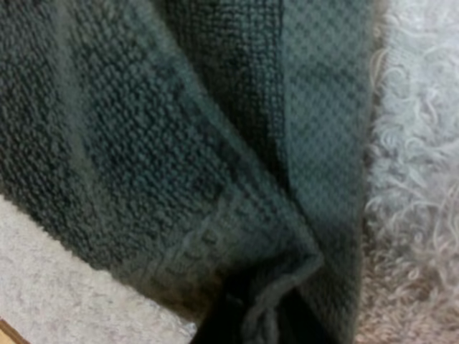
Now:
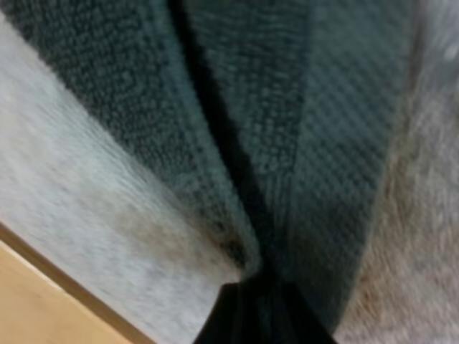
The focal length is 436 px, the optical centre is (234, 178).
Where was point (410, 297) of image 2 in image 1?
out of view
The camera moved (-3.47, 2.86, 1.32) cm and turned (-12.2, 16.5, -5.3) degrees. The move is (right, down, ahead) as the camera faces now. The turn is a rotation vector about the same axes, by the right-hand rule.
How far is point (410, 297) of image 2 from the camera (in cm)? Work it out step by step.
Same point in image 1: out of view, so can't triangulate
Depth ~ 12.3 cm
